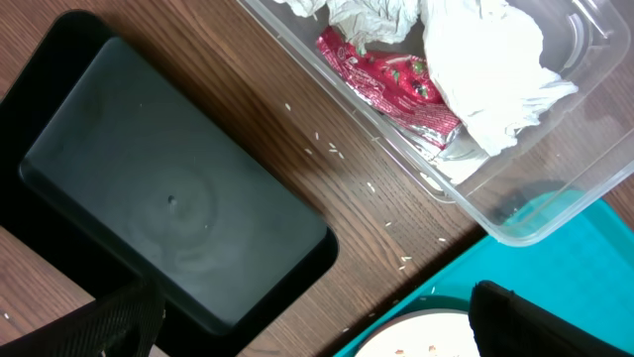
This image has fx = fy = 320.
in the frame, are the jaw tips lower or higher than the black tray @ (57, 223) The jaw tips are lower in the frame.
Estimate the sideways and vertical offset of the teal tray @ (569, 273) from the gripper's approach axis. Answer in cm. In the gripper's own frame, pointing the fingers straight at the teal tray @ (569, 273) calls for a shift of 23.0 centimeters to the right and 13.3 centimeters down.
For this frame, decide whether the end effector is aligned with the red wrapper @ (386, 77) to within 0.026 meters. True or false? False.
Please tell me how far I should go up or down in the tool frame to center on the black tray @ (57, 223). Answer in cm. In the end effector's frame, the vertical correction needed to align with the black tray @ (57, 223) is 9.5 centimeters down.
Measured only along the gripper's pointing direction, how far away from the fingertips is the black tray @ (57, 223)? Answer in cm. That'd be 17.7 centimeters.
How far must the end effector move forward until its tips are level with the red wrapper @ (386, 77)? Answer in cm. Estimated 17.3 centimeters.
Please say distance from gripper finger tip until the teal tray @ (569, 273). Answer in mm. 307 millimeters in a straight line.
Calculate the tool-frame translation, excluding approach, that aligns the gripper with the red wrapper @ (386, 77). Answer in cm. Move 5.1 centimeters to the right and 3.5 centimeters up.
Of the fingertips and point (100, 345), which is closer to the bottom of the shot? Point (100, 345) is nearer the bottom of the shot than the fingertips.
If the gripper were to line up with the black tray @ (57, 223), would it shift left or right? The black tray @ (57, 223)? left.
